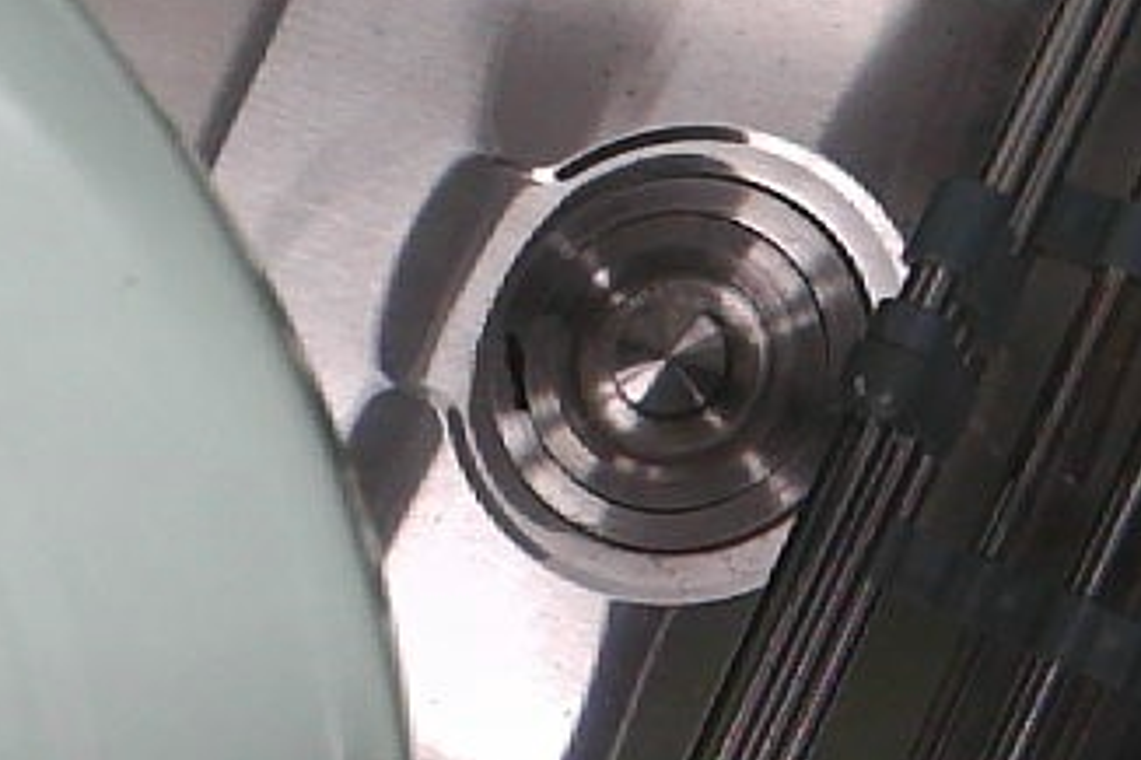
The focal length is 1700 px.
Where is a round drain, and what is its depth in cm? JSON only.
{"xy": [680, 309], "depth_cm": 48.7}
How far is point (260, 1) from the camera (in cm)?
54.5
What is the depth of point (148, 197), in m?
0.123
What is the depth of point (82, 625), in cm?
13.3
